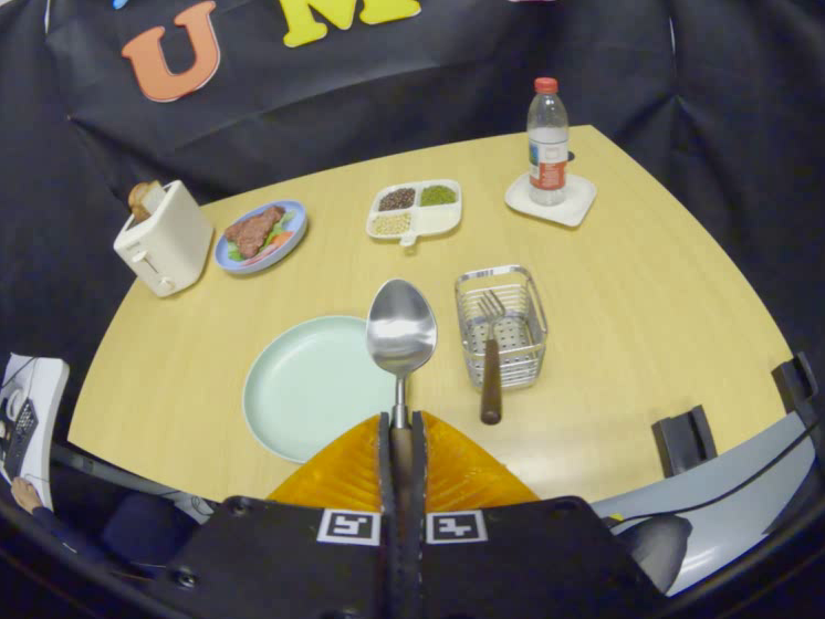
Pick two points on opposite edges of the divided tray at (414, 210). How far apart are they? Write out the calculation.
Real size ~ 15.8 cm
Opposite edges: (368, 219), (462, 207)
Apparent size = sqrt((462 - 368)**2 + (219 - 207)**2) = 95 px
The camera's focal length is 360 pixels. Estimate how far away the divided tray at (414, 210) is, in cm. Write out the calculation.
Depth = focal length * real size / apparent size = 360 * 15.8 / 95 = 59.9 cm
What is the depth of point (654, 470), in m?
0.209
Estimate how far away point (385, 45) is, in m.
0.710
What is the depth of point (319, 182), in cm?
77.2
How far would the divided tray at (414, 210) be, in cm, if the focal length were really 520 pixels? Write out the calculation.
Depth = focal length * real size / apparent size = 520 * 15.8 / 95 = 86.5 cm
